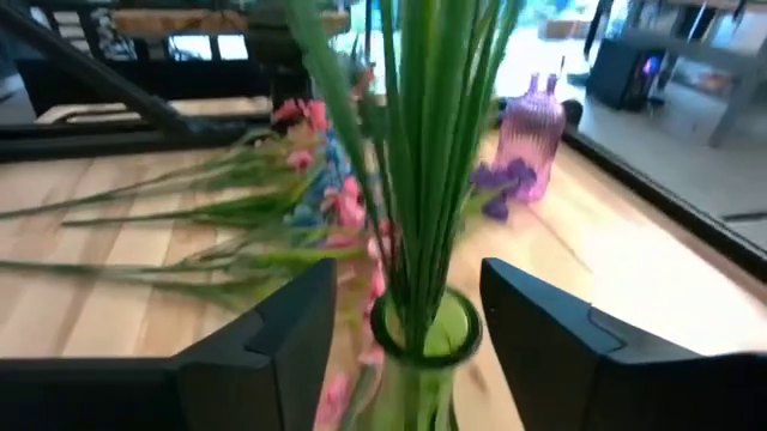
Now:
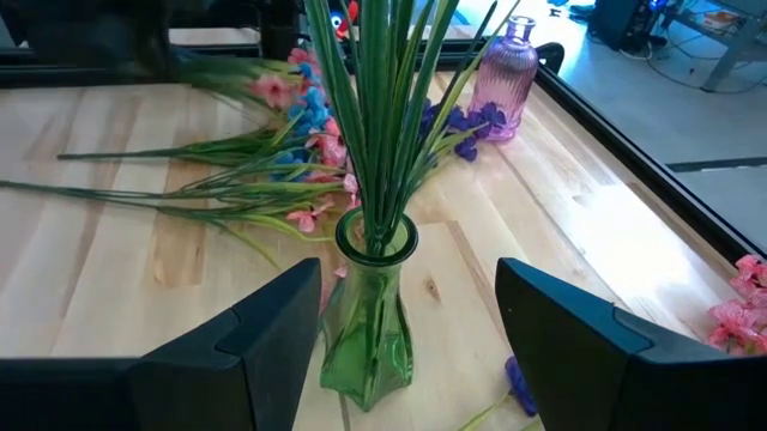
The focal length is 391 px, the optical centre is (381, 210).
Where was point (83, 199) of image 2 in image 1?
[71, 278]
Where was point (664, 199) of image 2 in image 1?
[729, 257]
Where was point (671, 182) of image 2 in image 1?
[734, 238]
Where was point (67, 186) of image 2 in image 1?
[54, 263]
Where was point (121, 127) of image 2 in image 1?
[124, 196]
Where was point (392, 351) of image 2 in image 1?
out of view
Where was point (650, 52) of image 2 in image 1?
[650, 111]
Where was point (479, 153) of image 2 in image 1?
[511, 213]
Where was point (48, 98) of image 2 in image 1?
[53, 170]
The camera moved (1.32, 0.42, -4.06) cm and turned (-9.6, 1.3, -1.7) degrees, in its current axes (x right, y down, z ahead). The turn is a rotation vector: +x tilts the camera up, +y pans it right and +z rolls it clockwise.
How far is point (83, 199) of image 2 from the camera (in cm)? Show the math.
In image 1: (71, 278)
Lens distortion: small
With the camera's turn undone = (71, 278) rotated by (9.6, -1.3, 1.7) degrees = (60, 203)
Shift in x = 60 - 83 = -23 px
Pixels from centre = 60 - 381 = -321 px
Depth = (focal length × move right - pixels from centre × move ahead) / shift = (391 × 1.32 - (-321) × (-4.06)) / (-23) = (516.12 - 1303.26) / (-23) = -787.14 / (-23) = 34.2 cm
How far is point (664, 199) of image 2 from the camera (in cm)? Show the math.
In image 1: (729, 257)
Lens distortion: small
With the camera's turn undone = (729, 257) rotated by (9.6, -1.3, 1.7) degrees = (710, 201)
Shift in x = 710 - 664 = 46 px
Pixels from centre = 710 - 381 = 329 px
Depth = (focal length × move right - pixels from centre × move ahead) / shift = (391 × 1.32 - 329 × (-4.06)) / 46 = (516.12 - (-1335.74)) / 46 = 1851.86 / 46 = 40.3 cm
